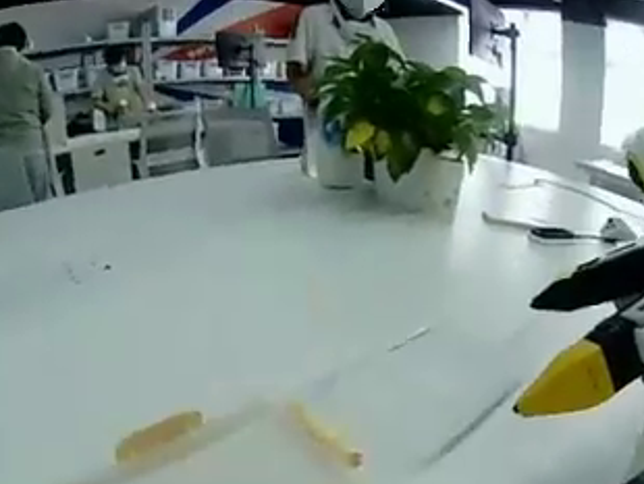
more distant of the point at (111,156) / the point at (572,420): The point at (111,156).
less depth (the point at (119,138) vs the point at (426,235)): The point at (426,235).
spatial distance the point at (111,156) to the point at (595,50): 542.6 centimeters.
the point at (329,250) depth value: 63.3 centimeters.
estimated depth of the point at (300,320): 43.0 centimeters.
